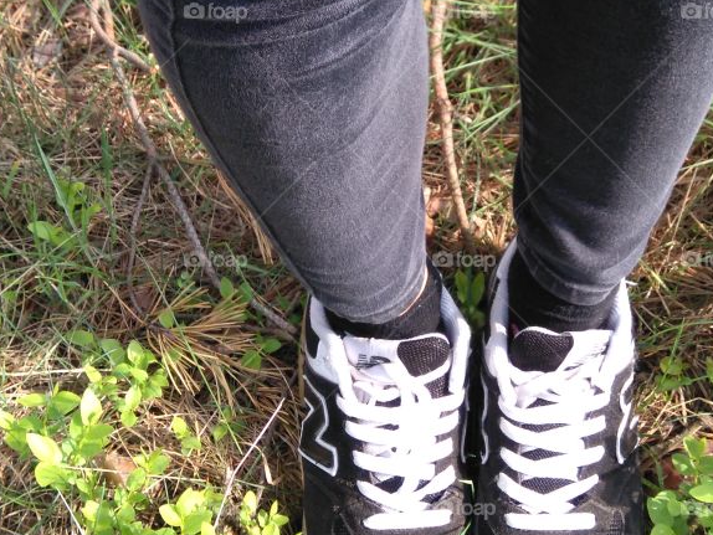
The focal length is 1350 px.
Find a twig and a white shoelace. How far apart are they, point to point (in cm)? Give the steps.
Twig: at (439, 66), depth ≈ 90.2 cm
White shoelace: at (400, 441), depth ≈ 71.6 cm
Gap in the image plane ≈ 21.7 cm
Depth gap = 90.2 − 71.6 = 18.6 cm
Straight-line distance = √(gap in the image plane² + depth gap²) = √(21.7² + 18.6²) = 28.6 cm
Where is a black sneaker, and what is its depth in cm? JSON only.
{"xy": [558, 485], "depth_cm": 72.9}
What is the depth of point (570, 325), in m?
0.724
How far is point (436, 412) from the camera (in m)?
0.724
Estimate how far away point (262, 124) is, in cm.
53.5
